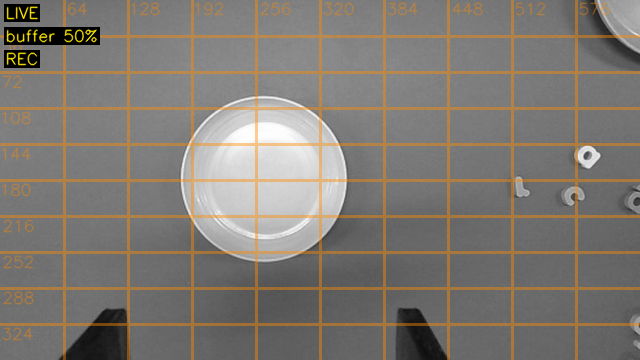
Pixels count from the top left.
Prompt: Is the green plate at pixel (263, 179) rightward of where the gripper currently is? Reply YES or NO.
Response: NO

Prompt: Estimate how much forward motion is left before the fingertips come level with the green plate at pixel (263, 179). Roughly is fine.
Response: roughly 16 in

